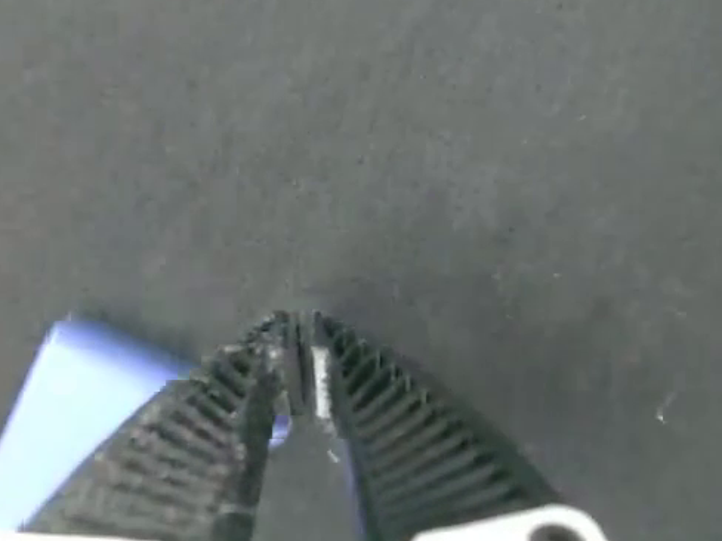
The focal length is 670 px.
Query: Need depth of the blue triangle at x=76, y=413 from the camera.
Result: About 0.128 m.
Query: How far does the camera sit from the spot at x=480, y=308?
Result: About 0.137 m.
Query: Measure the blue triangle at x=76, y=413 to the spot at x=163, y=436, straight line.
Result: About 0.041 m.
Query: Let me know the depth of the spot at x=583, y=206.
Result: About 0.132 m.
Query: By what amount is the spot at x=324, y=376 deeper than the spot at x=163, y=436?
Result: About 0.021 m.
